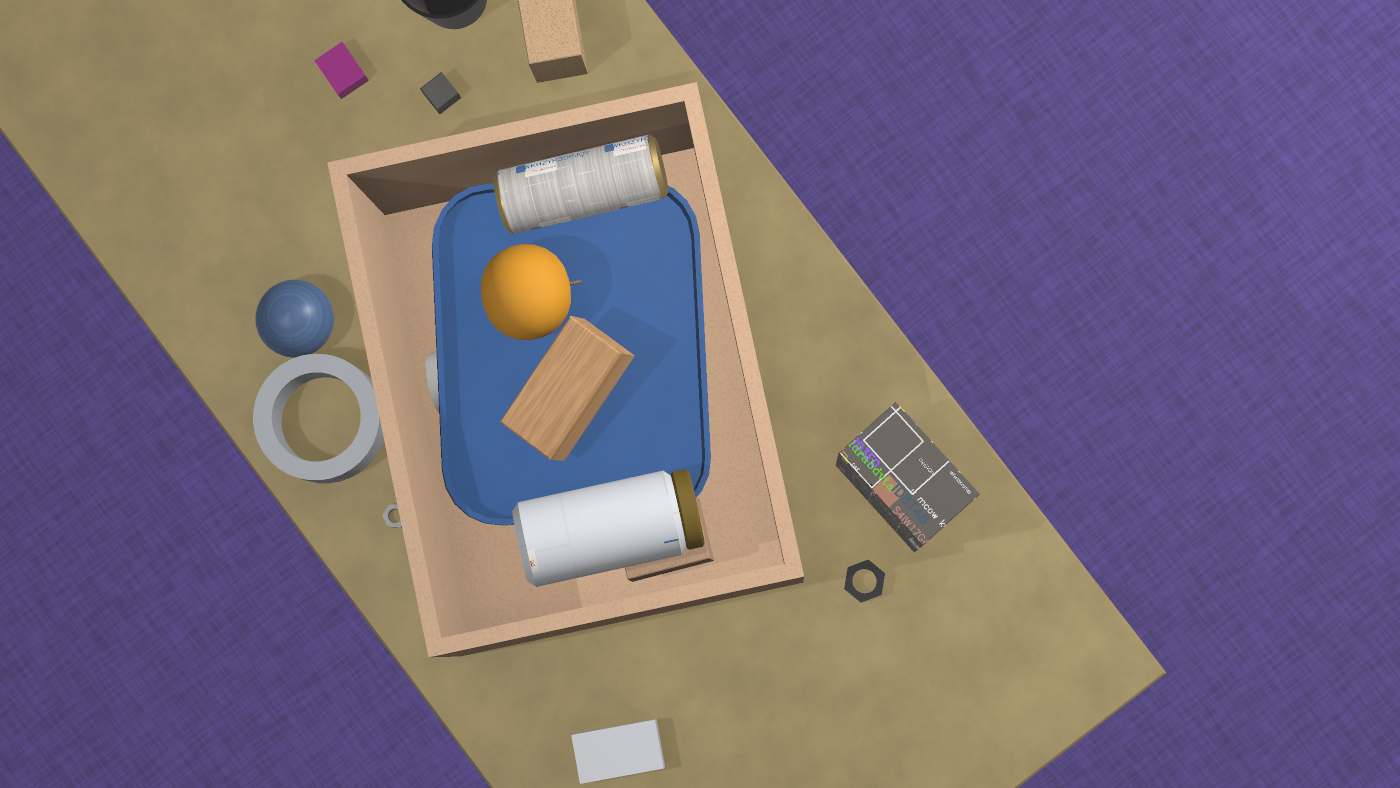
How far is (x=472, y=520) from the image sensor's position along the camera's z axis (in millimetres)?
2482

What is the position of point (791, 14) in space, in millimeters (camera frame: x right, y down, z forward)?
(102, -425, 3236)

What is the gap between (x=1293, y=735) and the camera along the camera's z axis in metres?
3.15

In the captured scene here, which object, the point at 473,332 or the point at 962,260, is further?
the point at 962,260

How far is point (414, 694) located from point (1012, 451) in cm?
71.1

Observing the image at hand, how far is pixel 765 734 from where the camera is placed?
8.072ft

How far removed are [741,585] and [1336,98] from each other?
4.143ft

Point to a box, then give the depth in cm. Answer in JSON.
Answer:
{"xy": [905, 477], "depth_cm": 231.5}

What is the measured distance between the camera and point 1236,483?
10.413 feet

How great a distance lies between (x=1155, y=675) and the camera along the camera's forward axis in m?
2.45

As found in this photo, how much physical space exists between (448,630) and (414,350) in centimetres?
29.4

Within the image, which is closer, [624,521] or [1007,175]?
[624,521]

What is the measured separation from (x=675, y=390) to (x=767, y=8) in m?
0.96

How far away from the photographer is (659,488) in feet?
7.51

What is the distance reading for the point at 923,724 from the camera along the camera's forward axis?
245.7cm

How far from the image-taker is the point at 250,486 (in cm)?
320.9

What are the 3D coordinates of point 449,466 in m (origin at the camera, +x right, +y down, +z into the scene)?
(-0.205, 0.059, 2.358)

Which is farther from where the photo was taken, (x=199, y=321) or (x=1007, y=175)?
(x=1007, y=175)
